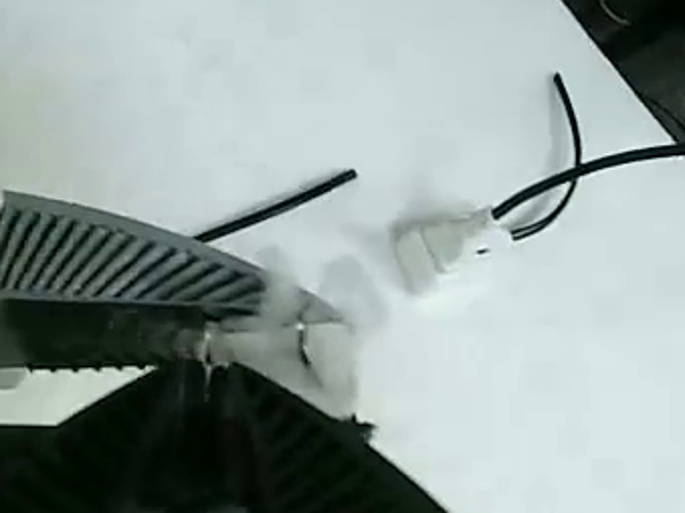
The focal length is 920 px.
Operator: What's the length of the vector from the spot at pixel (182, 142) to the spot at pixel (370, 251)? Use millimetres. No need to be exact.
Robot: My estimate is 108 mm.
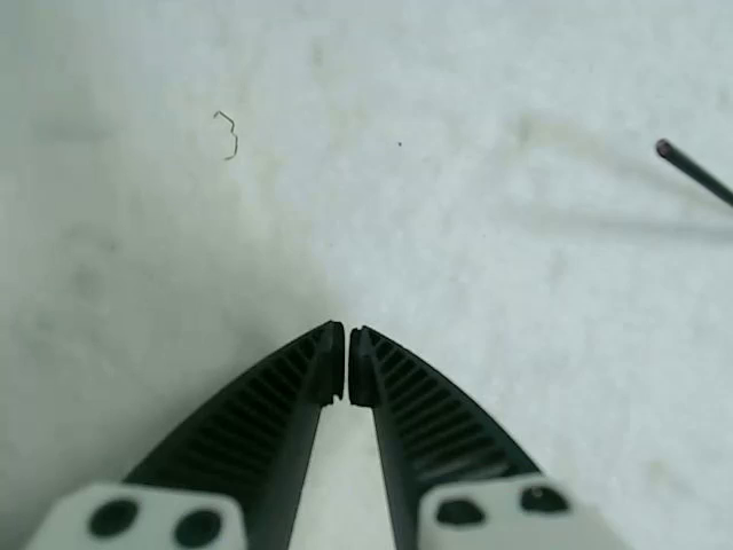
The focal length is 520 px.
Operator: What's the length of the vector from the spot at pixel (377, 69) to the spot at pixel (316, 353)? Use millimetres. No need to be exact.
Robot: My estimate is 84 mm.
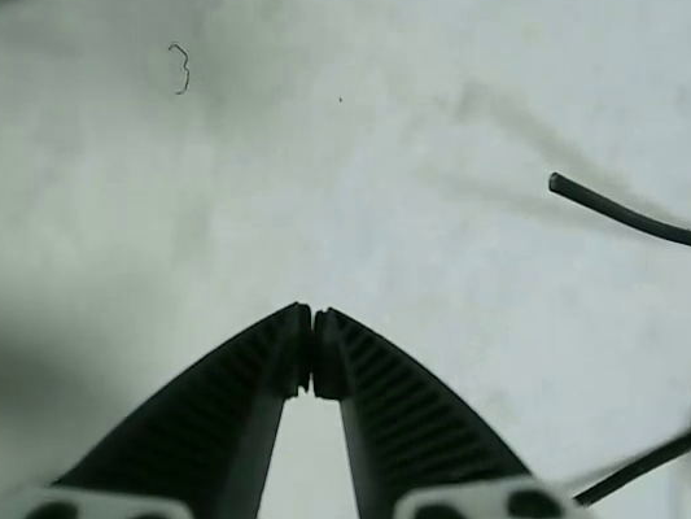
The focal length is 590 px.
Operator: What's the length of the vector from the spot at pixel (158, 386) to the spot at pixel (44, 440)? Use millimetres. No need to be exact.
Robot: My estimate is 47 mm.
